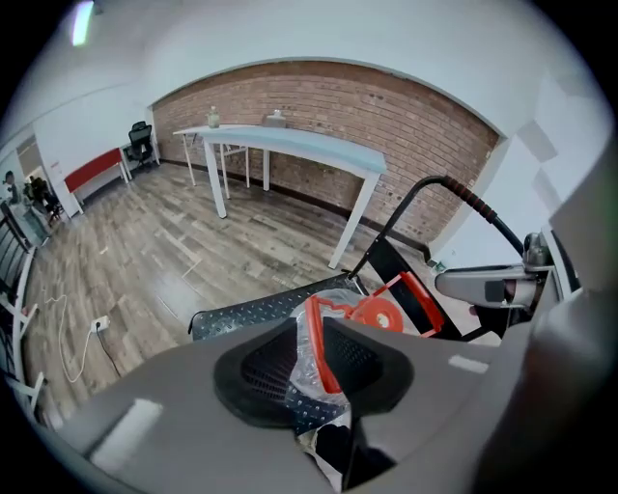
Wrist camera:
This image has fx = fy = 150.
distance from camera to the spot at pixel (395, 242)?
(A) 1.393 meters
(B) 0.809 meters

A

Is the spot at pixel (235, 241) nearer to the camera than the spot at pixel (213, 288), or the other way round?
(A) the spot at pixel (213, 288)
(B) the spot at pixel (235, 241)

A

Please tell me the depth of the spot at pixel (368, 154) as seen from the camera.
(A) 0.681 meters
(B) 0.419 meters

A

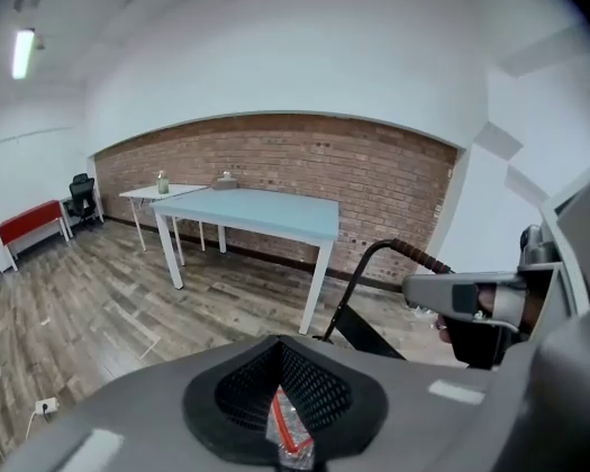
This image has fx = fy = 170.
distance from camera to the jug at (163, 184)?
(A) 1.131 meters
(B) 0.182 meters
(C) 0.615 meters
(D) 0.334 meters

A

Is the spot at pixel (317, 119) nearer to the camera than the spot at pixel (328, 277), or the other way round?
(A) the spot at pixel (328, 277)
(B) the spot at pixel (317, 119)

B

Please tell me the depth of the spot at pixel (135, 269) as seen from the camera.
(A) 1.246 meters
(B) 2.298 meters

A

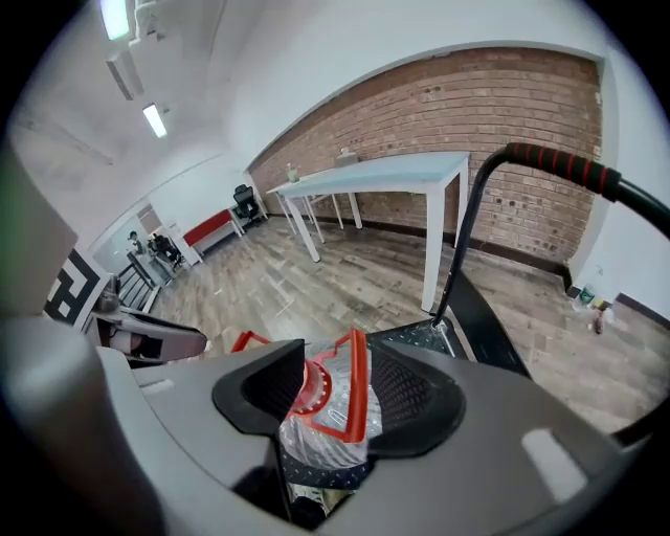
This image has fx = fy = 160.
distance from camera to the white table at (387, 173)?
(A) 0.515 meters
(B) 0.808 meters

A

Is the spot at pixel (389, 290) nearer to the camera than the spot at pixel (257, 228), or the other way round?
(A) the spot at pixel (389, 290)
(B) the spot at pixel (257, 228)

A

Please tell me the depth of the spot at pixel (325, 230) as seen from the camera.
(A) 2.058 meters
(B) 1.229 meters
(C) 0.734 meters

A

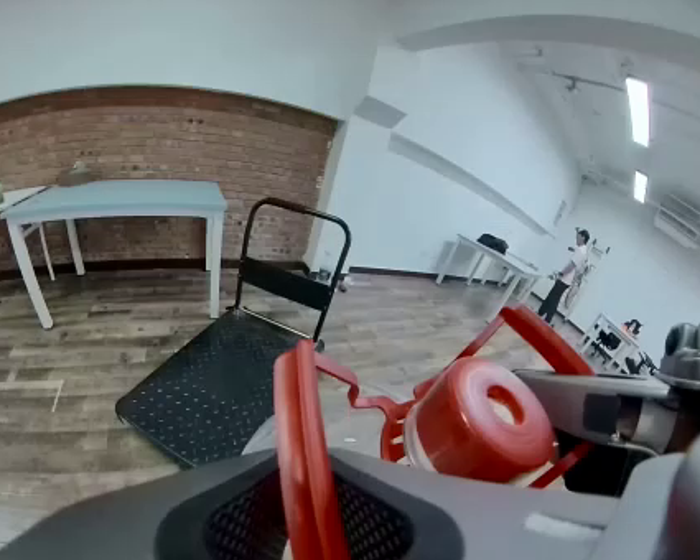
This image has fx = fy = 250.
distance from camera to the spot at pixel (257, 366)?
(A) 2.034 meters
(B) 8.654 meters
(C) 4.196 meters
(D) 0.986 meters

D

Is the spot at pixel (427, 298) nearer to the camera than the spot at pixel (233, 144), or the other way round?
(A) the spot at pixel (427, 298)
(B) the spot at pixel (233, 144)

B

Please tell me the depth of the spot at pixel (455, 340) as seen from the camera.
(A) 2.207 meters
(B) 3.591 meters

A

